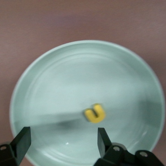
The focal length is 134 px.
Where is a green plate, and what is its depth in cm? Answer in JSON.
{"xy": [66, 76], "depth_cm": 18.2}
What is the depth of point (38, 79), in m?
0.176
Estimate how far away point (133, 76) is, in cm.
17.6
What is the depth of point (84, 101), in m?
0.189
